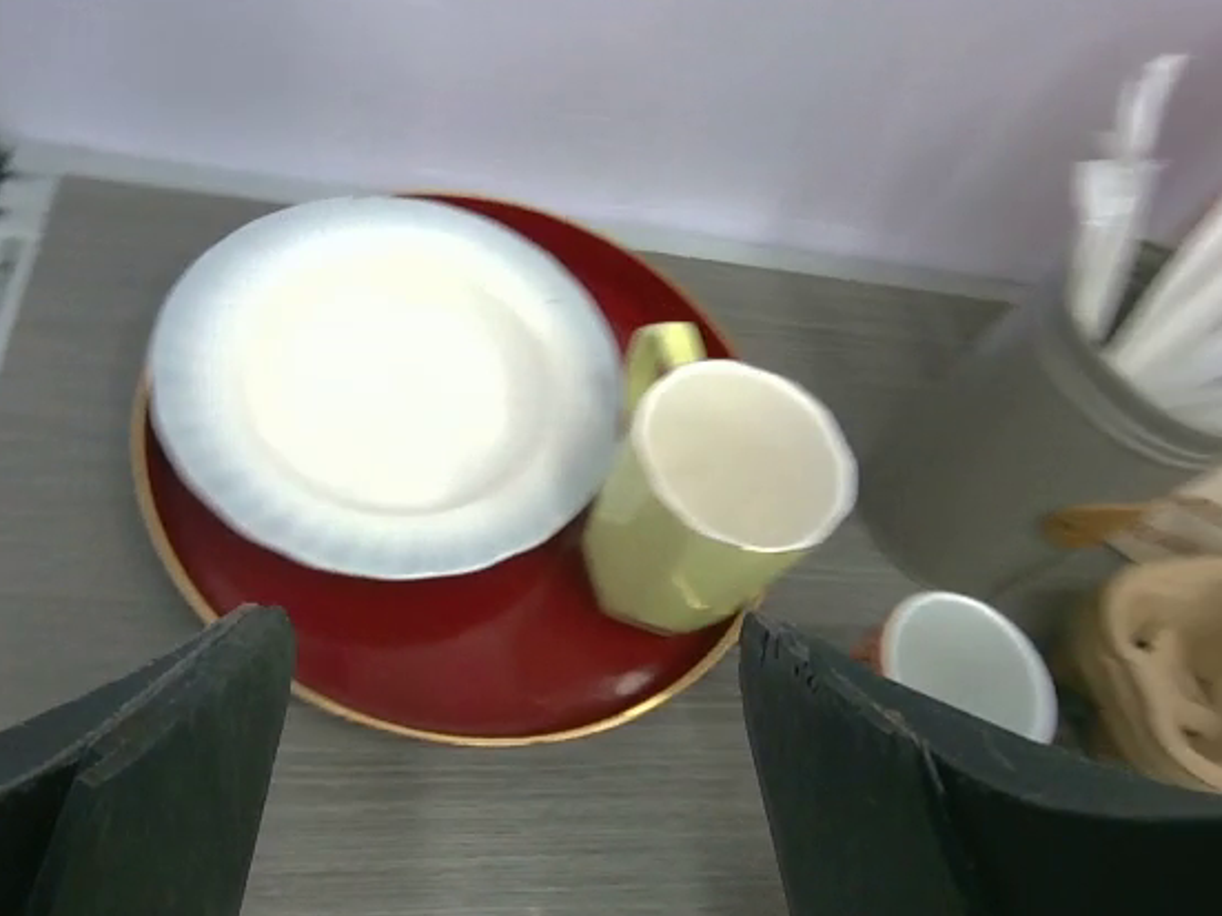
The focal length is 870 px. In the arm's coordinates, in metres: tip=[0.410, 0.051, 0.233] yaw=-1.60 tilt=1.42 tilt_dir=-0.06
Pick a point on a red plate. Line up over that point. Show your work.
Red plate: pixel (502, 655)
Spot straight below the gripper: (409, 859)
Error right in the image ≈ 0.035 m
Error up in the image ≈ 0.084 m
Image right, in the arm's axes = (cos(yaw), sin(yaw)) = (cos(-1.60), sin(-1.60)) = (-0.029, -1.000)
Image up, in the arm's axes = (-sin(yaw), cos(yaw)) = (1.000, -0.029)
Move = error right × image right + error up × image up = 0.035 × (-0.029, -1.000) + 0.084 × (1.000, -0.029) = (0.083, -0.037) m
Goal = tip + move = (0.410, 0.051) + (0.083, -0.037) = (0.493, 0.014) m
Length of the move = √(0.083² + (-0.037)²) = 0.091 m
Already lined up (within 0.02 m)? 0.091 ≥ 0.02, so no
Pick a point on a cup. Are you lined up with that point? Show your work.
Cup: pixel (730, 482)
Spot straight below the gripper: (409, 859)
Error right in the image ≈ 0.118 m
Error up in the image ≈ 0.140 m
Image right, in the arm's axes = (cos(yaw), sin(yaw)) = (cos(-1.60), sin(-1.60)) = (-0.029, -1.000)
Image up, in the arm's axes = (-sin(yaw), cos(yaw)) = (1.000, -0.029)
Move = error right × image right + error up × image up = 0.118 × (-0.029, -1.000) + 0.140 × (1.000, -0.029) = (0.137, -0.122) m
Goal = tip + move = (0.410, 0.051) + (0.137, -0.122) = (0.547, -0.071) m
Length of the move = √(0.137² + (-0.122)²) = 0.183 m
Lined up (within 0.02 m)? 0.183 ≥ 0.02, so no
